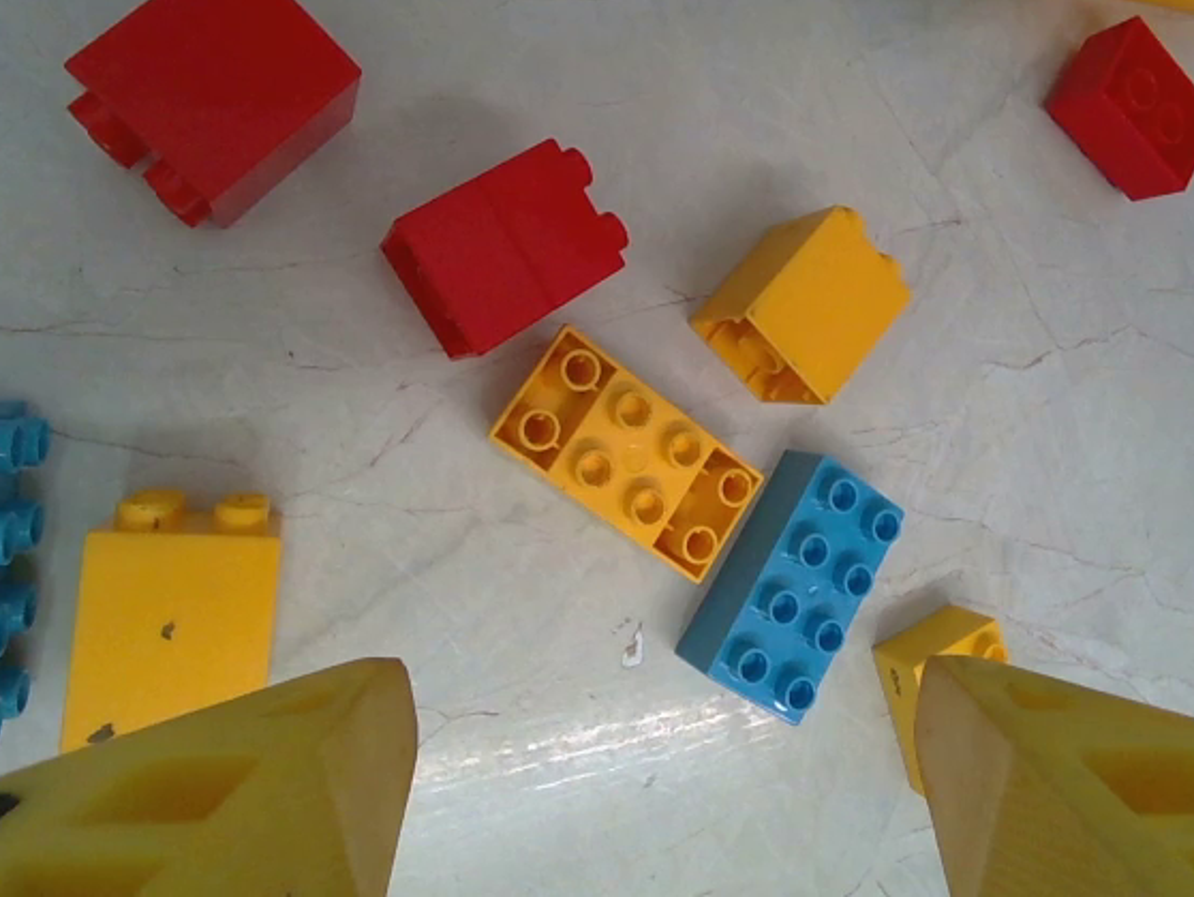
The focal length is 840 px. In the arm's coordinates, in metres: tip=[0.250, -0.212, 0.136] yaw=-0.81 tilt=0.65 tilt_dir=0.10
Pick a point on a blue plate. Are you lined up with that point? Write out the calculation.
Blue plate: pixel (792, 583)
Going straight down, the gripper lands at: (450, 556)
Offset right in the image ≈ 0.082 m
Offset up in the image ≈ -0.011 m
Image right, in the arm's axes = (cos(yaw), sin(yaw)) = (cos(-0.81), sin(-0.81)) = (0.689, -0.724)
Image up, in the arm's axes = (-sin(yaw), cos(yaw)) = (0.724, 0.689)
Move = offset right * image right + offset up * image up = 0.082 * (0.689, -0.724) + (-0.011) * (0.724, 0.689) = (0.049, -0.067) m
Goal = tip + move = (0.250, -0.212) + (0.049, -0.067) = (0.299, -0.279) m
Length of the move = sqrt(0.049^2 + (-0.067)^2) = 0.083 m
Lined up (within 0.02 m)? 0.083 >= 0.02, so no
